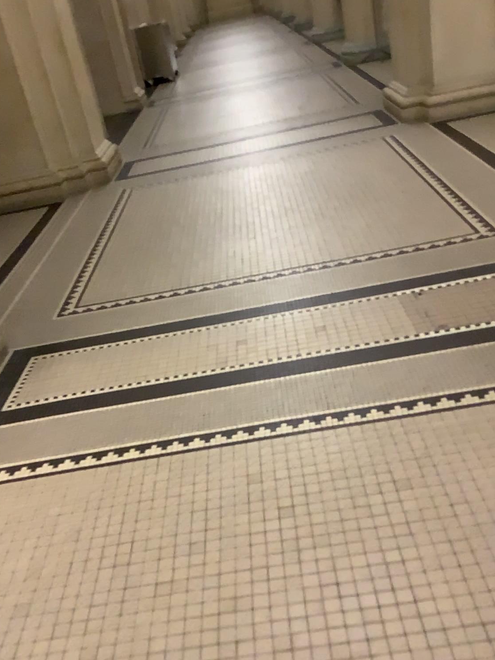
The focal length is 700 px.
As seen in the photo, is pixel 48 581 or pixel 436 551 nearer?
pixel 436 551

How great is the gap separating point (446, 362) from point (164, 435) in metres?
1.08

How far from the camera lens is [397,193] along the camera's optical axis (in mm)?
4526

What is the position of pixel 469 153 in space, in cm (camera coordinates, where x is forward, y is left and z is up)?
(501, -158, 126)

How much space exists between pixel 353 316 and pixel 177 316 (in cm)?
89

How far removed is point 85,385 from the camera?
2977 millimetres

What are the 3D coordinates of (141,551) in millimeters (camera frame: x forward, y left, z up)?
(2005, 306, -639)

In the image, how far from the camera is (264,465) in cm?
226

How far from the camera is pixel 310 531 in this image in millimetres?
1955

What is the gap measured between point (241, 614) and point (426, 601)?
1.49ft

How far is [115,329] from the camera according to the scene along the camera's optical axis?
11.3ft

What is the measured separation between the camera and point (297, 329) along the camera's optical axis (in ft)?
10.2

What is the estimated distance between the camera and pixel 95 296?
3.89m

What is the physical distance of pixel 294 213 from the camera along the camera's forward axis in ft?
15.0

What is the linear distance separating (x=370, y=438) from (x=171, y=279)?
1942 millimetres

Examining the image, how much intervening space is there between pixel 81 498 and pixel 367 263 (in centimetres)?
201

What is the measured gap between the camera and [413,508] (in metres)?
1.96

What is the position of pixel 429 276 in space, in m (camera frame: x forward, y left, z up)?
(3.34, -0.87, 0.26)

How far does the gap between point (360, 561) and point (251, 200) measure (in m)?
3.52
